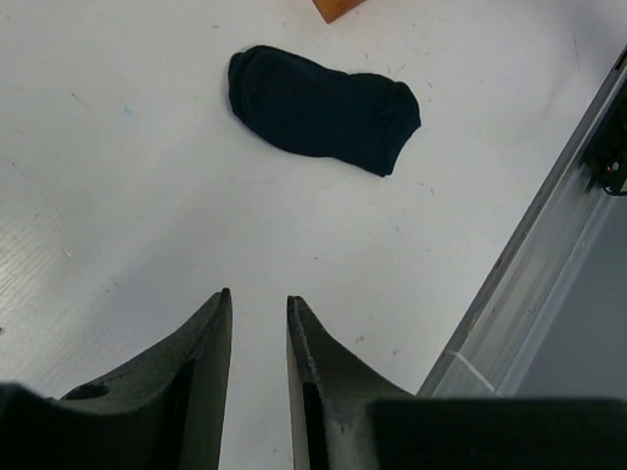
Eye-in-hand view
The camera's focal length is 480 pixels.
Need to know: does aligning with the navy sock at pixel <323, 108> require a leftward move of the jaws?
No
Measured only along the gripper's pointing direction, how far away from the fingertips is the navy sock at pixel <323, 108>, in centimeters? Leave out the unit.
27.5
